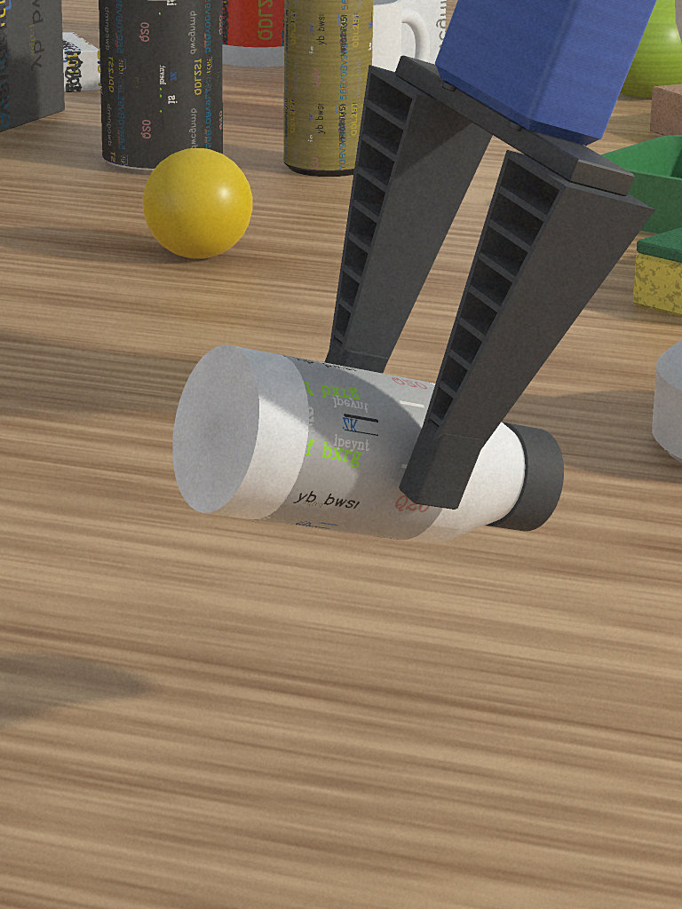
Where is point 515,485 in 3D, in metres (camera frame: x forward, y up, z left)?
(0.590, -0.009, -0.049)

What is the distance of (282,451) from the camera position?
540mm

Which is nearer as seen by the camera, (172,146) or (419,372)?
(419,372)

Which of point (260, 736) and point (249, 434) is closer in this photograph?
point (249, 434)

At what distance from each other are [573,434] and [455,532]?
0.286 meters

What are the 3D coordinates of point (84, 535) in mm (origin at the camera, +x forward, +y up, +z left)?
(753, -29, 91)

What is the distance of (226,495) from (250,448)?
16 mm

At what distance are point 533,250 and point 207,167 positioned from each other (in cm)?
57.6

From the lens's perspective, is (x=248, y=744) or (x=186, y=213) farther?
(x=186, y=213)

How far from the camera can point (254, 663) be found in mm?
659

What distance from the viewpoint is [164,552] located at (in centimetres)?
73.9

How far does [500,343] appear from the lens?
0.534m

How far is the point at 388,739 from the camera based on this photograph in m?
0.614

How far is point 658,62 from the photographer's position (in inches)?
58.78

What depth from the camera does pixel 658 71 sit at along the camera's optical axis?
1.497 metres

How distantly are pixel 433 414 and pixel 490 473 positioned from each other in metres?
0.035

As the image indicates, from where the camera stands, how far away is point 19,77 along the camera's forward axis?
1.399 m
